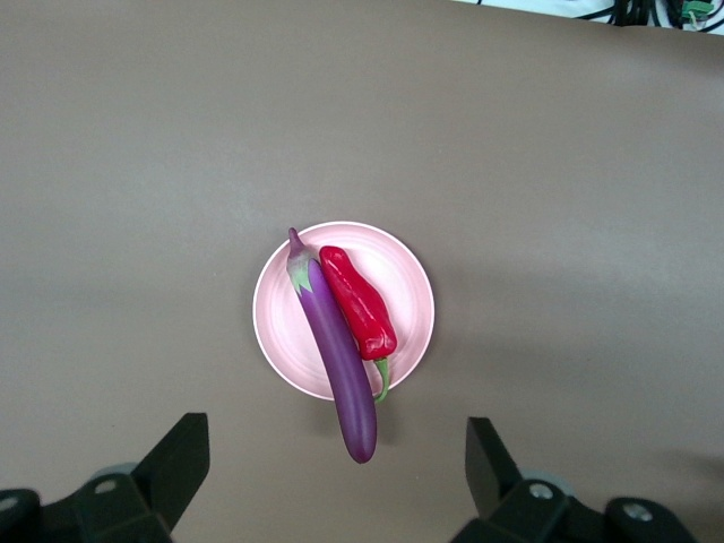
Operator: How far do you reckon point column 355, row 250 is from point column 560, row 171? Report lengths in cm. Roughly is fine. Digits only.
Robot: 25
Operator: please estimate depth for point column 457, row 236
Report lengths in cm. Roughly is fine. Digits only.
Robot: 50
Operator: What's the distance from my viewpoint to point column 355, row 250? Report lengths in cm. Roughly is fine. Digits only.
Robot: 49
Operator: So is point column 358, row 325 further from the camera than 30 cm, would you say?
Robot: yes
